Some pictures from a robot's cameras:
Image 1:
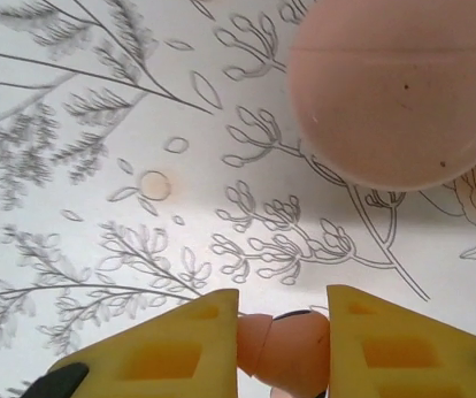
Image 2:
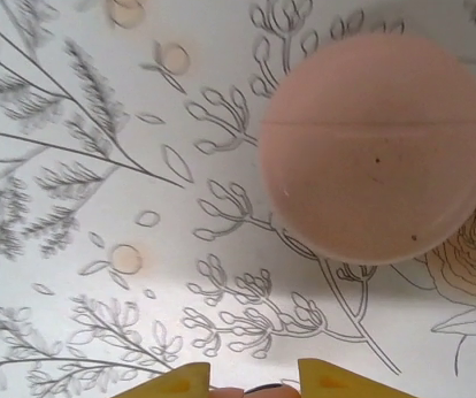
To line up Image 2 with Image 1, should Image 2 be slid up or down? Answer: Up
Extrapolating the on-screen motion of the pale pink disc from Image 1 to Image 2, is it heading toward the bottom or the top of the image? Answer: The bottom
